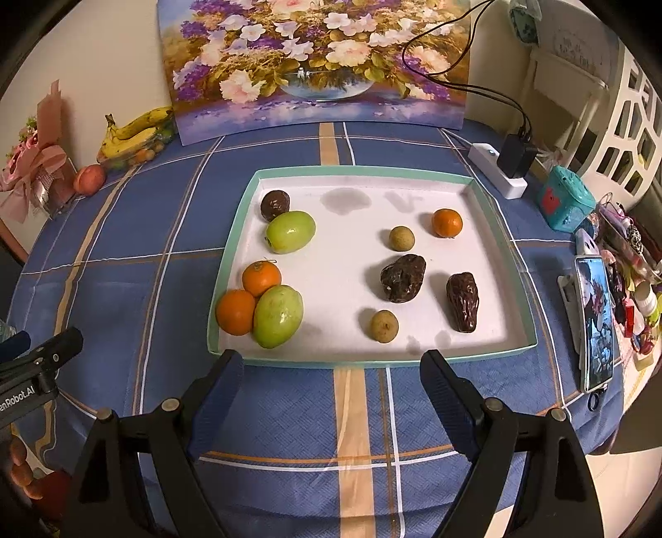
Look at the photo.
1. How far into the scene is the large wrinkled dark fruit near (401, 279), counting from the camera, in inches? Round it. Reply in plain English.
The distance from the camera to the large wrinkled dark fruit near (401, 279) comes out to 8 inches.
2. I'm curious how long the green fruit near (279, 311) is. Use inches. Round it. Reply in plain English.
The real-world length of the green fruit near (279, 311) comes to approximately 2 inches.
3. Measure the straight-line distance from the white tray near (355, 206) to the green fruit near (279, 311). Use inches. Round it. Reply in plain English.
A string stretched from the white tray near (355, 206) to the green fruit near (279, 311) would measure 6 inches.
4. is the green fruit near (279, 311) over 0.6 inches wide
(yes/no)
yes
